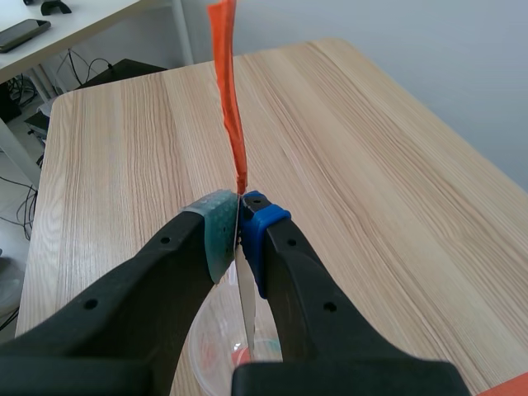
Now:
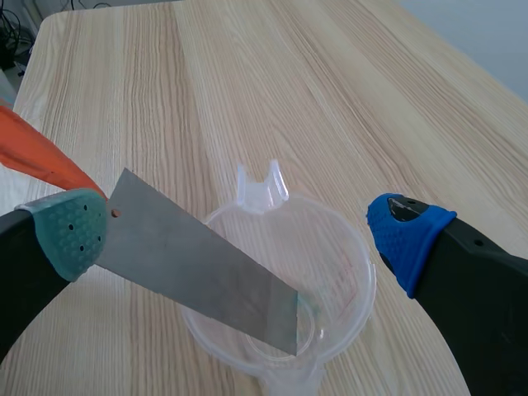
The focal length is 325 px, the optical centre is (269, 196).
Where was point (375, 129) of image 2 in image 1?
[339, 184]
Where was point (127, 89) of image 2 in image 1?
[130, 164]
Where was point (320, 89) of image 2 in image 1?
[292, 149]
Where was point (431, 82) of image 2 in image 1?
[388, 133]
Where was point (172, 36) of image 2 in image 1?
[164, 108]
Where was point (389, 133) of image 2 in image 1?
[351, 186]
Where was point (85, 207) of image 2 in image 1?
on the gripper
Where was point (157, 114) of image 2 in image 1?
[157, 186]
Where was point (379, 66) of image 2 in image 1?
[343, 121]
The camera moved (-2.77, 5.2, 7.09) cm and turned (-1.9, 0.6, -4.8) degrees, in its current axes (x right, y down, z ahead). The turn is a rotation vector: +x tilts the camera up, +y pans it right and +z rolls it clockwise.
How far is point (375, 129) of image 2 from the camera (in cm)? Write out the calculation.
Same point in image 1: (339, 184)
Lens distortion: small
Corrected for the turn = (339, 184) rotated by (1.9, -0.6, 4.8) degrees = (337, 179)
Parallax in y = 179 − 129 = 50 px
Pixels from centre = 179 − 196 = -17 px
Depth = (focal length × move down − pixels from centre × move ahead) ÷ parallax = (325 × 5.2 − (-17) × 7.09) ÷ 50 = (1690 − (-120.53)) ÷ 50 = 1810.53 ÷ 50 = 36.2 cm
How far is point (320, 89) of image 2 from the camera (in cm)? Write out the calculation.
Same point in image 1: (292, 149)
Lens distortion: small
Corrected for the turn = (292, 149) rotated by (1.9, -0.6, 4.8) degrees = (293, 140)
Parallax in y = 140 − 89 = 51 px
Pixels from centre = 140 − 196 = -56 px
Depth = (focal length × move down − pixels from centre × move ahead) ÷ parallax = (325 × 5.2 − (-56) × 7.09) ÷ 51 = (1690 − (-397.04)) ÷ 51 = 2087.04 ÷ 51 = 40.9 cm
